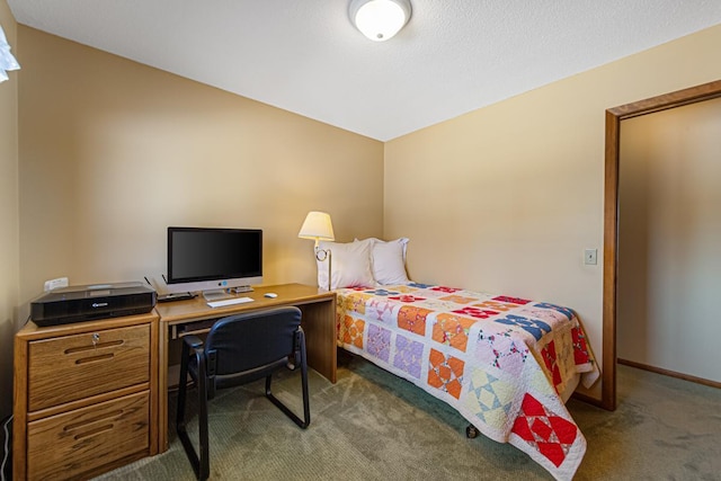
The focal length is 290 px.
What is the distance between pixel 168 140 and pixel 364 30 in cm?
151

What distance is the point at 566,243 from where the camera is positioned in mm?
2141

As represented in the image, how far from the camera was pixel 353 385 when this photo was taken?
218cm

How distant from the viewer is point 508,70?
2.02 meters

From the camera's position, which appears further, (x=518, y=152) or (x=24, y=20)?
(x=518, y=152)

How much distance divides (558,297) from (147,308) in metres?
2.63

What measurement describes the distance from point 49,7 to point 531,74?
287 cm

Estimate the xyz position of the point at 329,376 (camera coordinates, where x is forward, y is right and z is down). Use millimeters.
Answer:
(2248, -237, 1045)

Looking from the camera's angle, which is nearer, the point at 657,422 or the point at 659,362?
the point at 657,422

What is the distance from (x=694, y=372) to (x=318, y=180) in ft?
11.5

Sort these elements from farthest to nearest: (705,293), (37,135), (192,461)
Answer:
(705,293), (37,135), (192,461)

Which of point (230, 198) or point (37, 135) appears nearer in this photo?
point (37, 135)

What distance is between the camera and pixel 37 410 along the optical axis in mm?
1187

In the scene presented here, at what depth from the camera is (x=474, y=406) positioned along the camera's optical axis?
154 centimetres

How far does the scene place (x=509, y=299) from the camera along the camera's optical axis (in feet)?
7.67

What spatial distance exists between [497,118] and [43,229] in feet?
10.6

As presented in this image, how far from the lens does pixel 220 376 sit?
136 centimetres

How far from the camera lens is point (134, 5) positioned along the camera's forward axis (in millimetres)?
1485

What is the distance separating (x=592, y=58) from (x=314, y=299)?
243 cm

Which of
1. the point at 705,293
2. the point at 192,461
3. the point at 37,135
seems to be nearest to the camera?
the point at 192,461

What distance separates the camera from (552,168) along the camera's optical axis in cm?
221

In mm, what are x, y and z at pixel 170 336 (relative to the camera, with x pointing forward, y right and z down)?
(1855, -1201, 606)

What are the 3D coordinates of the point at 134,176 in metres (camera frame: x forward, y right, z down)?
(1.93, -1.49, -0.42)
